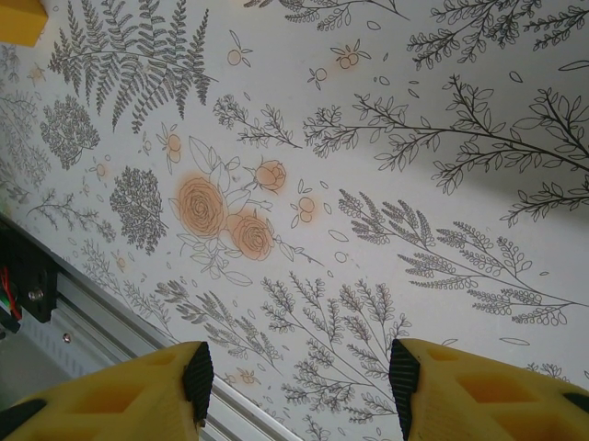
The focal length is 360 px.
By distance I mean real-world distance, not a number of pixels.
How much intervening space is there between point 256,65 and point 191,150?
66 mm

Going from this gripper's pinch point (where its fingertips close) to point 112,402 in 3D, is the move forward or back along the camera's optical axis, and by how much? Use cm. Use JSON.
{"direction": "back", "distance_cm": 2.2}

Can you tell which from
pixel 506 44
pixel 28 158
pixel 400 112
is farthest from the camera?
pixel 28 158

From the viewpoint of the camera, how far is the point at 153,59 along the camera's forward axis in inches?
8.57

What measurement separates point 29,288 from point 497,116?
40.6 centimetres

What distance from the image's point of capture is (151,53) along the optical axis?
21.8 centimetres

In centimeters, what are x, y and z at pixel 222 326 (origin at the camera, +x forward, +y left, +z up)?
(24.0, 5.0, -7.1)

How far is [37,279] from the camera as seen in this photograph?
33.2 cm

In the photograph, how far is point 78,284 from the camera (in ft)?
1.050

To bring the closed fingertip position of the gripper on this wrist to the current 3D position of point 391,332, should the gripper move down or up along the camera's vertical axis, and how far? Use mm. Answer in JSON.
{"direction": "down", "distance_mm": 21}

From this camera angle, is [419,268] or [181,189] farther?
[181,189]

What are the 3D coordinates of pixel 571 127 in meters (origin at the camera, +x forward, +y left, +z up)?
(0.129, -0.100, 0.034)

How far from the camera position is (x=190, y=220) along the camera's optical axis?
0.232 metres

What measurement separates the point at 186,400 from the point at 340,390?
151 mm

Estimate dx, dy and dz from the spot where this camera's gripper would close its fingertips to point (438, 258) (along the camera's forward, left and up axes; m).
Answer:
(0.069, -0.063, 0.018)

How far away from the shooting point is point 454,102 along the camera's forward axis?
5.73 inches

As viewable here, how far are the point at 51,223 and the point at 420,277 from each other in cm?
31.3

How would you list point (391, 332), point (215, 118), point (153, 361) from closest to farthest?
point (153, 361) < point (391, 332) < point (215, 118)

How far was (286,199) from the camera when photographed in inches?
7.64

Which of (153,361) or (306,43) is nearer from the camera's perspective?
(153,361)

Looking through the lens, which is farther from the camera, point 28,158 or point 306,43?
point 28,158

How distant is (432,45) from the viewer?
145mm

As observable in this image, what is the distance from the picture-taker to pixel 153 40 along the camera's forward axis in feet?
0.704

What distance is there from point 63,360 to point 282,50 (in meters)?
0.368

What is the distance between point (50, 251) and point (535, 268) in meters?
0.374

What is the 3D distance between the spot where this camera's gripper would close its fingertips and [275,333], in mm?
131

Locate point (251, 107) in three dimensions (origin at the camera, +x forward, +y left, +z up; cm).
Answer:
(19.2, 2.4, 6.0)
